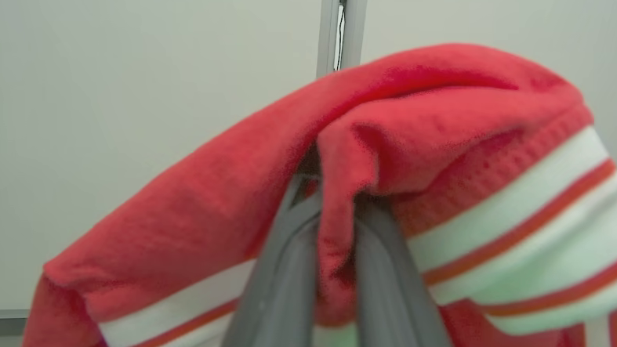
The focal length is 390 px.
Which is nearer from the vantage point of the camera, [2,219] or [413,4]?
[413,4]

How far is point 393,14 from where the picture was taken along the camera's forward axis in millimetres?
653

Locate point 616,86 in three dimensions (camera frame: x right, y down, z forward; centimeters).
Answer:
(67.3, -18.6, 76.0)

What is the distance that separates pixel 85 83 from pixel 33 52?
8.6 centimetres

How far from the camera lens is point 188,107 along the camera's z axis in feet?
2.235

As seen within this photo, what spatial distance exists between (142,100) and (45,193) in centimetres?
24.2

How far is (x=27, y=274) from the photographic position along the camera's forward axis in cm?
76.5

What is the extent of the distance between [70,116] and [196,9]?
27.7cm

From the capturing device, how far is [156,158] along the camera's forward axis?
27.95 inches

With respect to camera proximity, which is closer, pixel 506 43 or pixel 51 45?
pixel 51 45

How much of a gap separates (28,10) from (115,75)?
15.4 cm

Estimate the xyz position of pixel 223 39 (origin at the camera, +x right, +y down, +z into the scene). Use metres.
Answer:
(-0.145, -0.227, 0.643)

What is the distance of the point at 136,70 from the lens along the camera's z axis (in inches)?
25.42

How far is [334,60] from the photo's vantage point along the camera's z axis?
2.242 feet

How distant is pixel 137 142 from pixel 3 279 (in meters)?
0.373

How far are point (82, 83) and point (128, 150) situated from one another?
132mm

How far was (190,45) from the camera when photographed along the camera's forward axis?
64.1 centimetres

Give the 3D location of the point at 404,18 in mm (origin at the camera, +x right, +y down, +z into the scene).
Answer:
(173, -280, 658)

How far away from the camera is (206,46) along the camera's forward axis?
64.4 cm

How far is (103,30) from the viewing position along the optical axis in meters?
0.615
